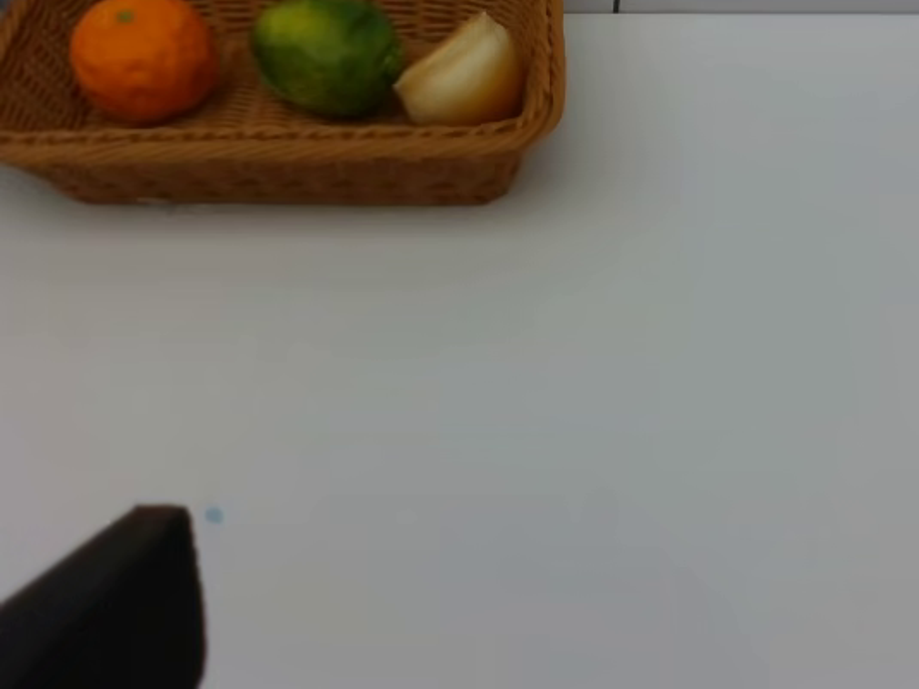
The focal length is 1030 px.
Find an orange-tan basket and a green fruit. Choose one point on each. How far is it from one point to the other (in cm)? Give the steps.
Orange-tan basket: pixel (246, 148), depth: about 48.2 cm
Green fruit: pixel (327, 48), depth: about 53.4 cm
Gap across the image: about 6.4 cm
Depth gap = 53.4 - 48.2 = 5.2 cm
Distance = sqrt(gap across the image^2 + depth gap^2) = sqrt(6.4^2 + 5.2^2) = 8.2 cm
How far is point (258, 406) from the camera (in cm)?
45.8
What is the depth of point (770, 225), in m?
0.540
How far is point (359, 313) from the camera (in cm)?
49.7
